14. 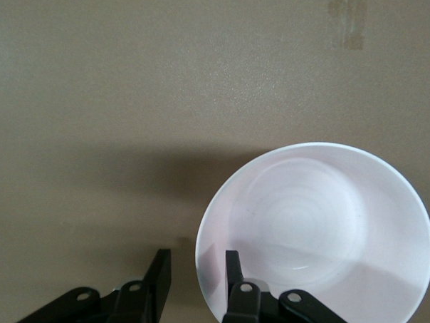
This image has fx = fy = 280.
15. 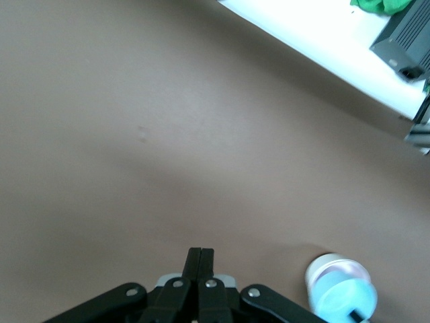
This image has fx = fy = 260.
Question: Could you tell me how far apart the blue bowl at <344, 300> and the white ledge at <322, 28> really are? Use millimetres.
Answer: Approximately 519 millimeters.

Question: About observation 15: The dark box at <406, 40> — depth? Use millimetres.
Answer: Approximately 463 millimeters.

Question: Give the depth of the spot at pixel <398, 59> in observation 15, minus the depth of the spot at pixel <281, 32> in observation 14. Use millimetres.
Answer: 324 millimeters.

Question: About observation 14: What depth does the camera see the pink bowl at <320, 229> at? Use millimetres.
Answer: Approximately 181 millimeters.

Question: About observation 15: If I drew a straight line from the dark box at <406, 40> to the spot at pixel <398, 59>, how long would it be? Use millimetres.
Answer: Approximately 36 millimeters.

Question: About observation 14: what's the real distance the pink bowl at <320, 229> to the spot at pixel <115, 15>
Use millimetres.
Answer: Approximately 188 millimeters.

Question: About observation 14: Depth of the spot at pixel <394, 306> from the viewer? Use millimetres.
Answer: Approximately 149 millimeters.

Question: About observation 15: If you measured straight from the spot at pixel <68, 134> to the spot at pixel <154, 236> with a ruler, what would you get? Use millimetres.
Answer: Approximately 253 millimeters.

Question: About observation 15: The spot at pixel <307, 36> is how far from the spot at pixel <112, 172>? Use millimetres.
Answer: Approximately 457 millimeters.

